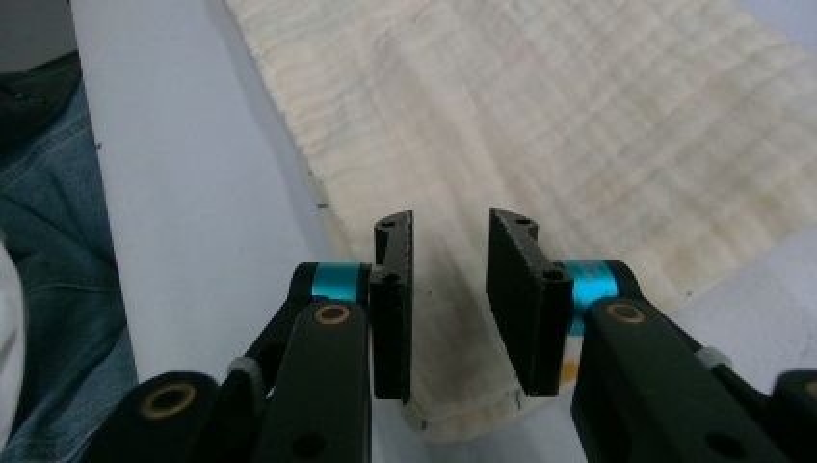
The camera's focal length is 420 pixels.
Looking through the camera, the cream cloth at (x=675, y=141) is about 10.9cm away.
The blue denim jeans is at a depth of 23.1cm.
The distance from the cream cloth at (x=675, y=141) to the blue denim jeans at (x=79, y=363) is 29.6cm.
